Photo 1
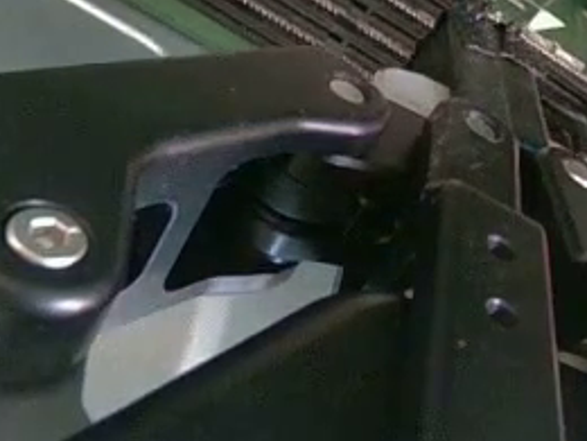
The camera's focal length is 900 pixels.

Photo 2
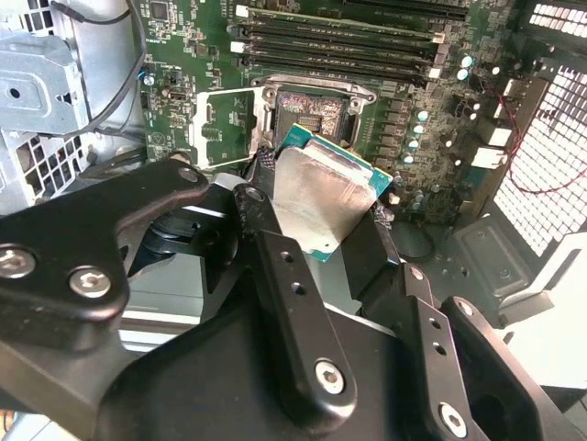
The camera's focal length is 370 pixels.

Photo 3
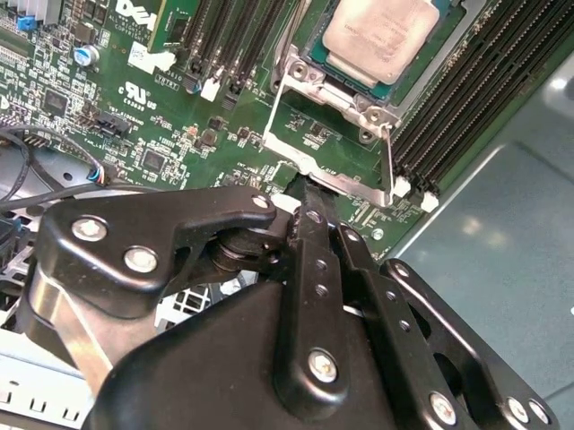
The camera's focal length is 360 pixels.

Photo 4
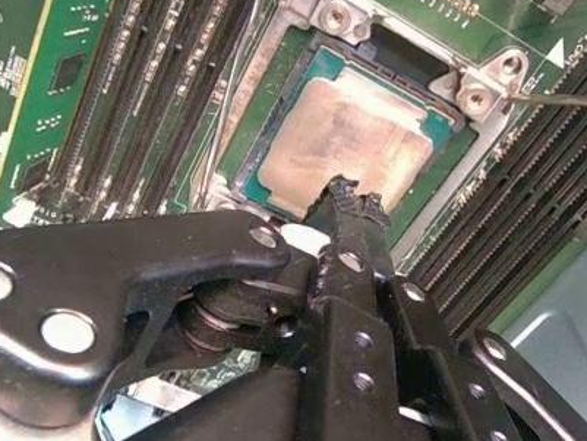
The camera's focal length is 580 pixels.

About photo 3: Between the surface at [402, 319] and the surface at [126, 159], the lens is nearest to the surface at [402, 319].
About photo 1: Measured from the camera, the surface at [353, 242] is 11 centimetres away.
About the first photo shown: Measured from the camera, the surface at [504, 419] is 7 centimetres away.
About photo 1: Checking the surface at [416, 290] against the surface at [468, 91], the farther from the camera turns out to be the surface at [468, 91].
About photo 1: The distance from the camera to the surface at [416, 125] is 12 centimetres.
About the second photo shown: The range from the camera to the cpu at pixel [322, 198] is 14 centimetres.
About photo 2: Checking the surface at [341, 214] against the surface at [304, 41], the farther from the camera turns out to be the surface at [304, 41].
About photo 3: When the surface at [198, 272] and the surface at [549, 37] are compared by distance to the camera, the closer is the surface at [198, 272].
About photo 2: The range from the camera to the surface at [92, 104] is 32 centimetres.
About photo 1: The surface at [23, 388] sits 7 centimetres from the camera.
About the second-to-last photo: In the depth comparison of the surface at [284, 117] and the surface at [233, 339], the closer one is the surface at [233, 339].
